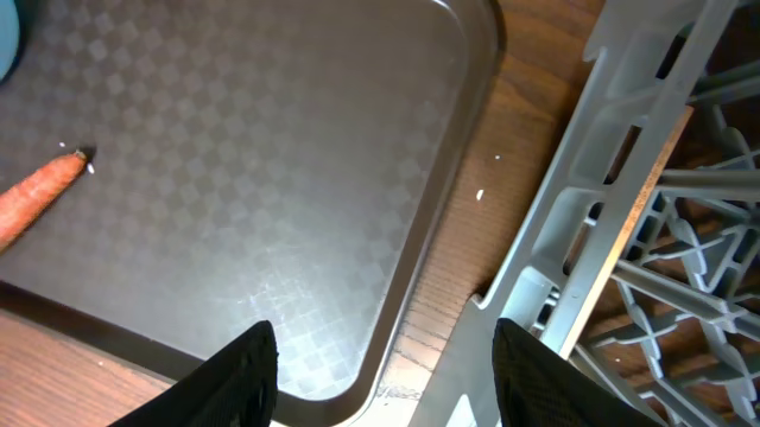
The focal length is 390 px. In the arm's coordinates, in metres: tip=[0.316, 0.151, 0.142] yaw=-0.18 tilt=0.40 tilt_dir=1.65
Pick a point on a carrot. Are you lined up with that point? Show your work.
Carrot: pixel (25, 201)
Spot straight below the gripper: (402, 256)
Gap right in the image ≈ -0.243 m
Gap up in the image ≈ 0.033 m
Image right, in the arm's axes = (cos(yaw), sin(yaw)) = (cos(-0.18), sin(-0.18)) = (0.984, -0.179)
Image up, in the arm's axes = (-sin(yaw), cos(yaw)) = (0.179, 0.984)
Move = gap right × image right + gap up × image up = -0.243 × (0.984, -0.179) + 0.033 × (0.179, 0.984) = (-0.233, 0.076) m
Goal = tip + move = (0.316, 0.151) + (-0.233, 0.076) = (0.083, 0.227) m
Distance to move = √((-0.233)² + 0.076²) = 0.245 m
Lined up (within 0.02 m)? 0.245 ≥ 0.02, so no
